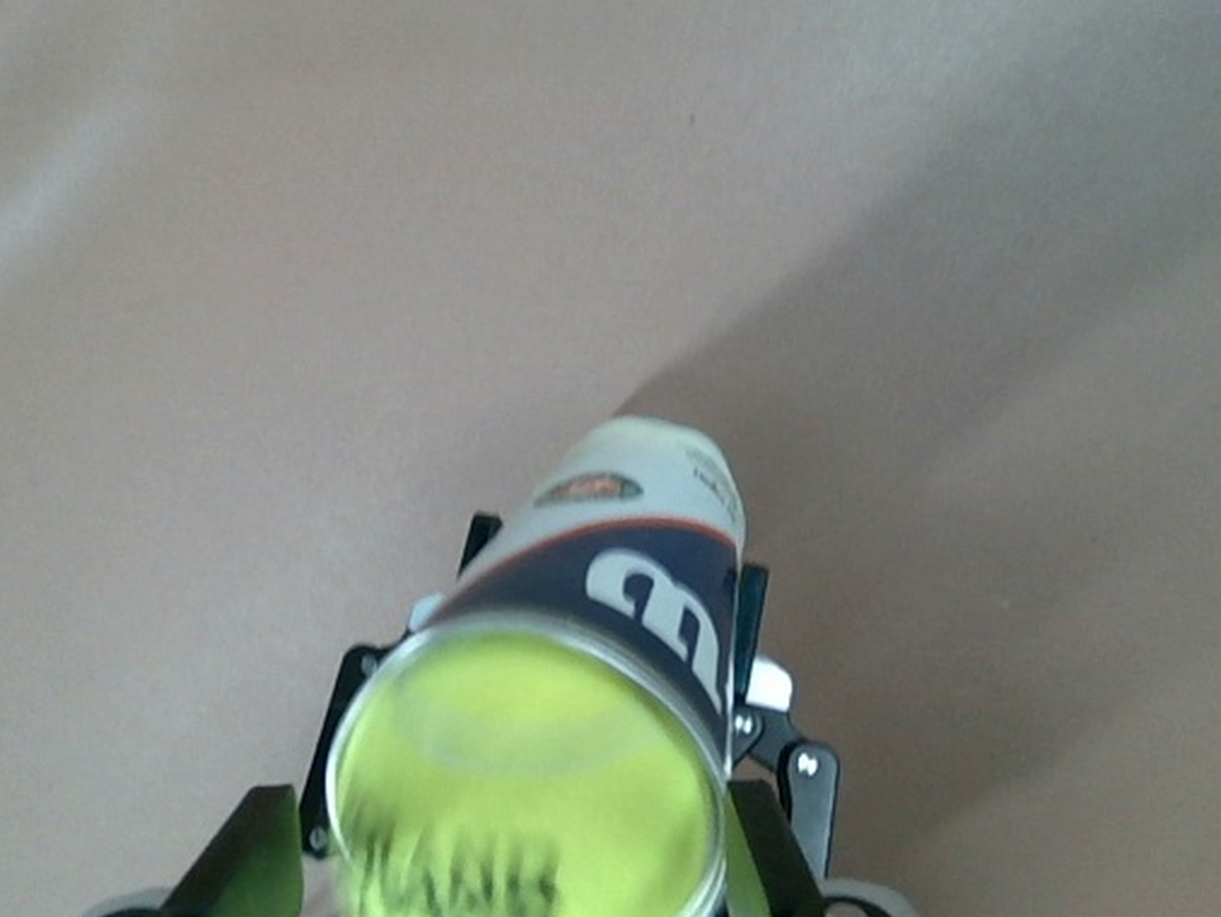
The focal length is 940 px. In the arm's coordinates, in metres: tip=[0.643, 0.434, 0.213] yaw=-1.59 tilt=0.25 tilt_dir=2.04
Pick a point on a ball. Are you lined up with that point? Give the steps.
Ball: pixel (532, 860)
Where the gripper would land: (511, 814)
Gap right in the image ~ 0.012 m
Gap up in the image ~ 0.014 m, after correcting for the viewing angle (in raw pixels, the point is below the landing spot)
Image right, in the arm's axes = (cos(yaw), sin(yaw)) = (cos(-1.59), sin(-1.59)) = (-0.019, -1.000)
Image up, in the arm's axes = (-sin(yaw), cos(yaw)) = (1.000, -0.019)
Move = gap right * image right + gap up * image up = 0.012 * (-0.019, -1.000) + 0.014 * (1.000, -0.019) = (0.014, -0.012) m
New position = tip + move = (0.643, 0.434) + (0.014, -0.012) = (0.657, 0.422) m
Distance to move = sqrt(0.014**2 + (-0.012)**2) = 0.018 m
Lined up (within 0.02 m)? 0.018 < 0.02, so yes
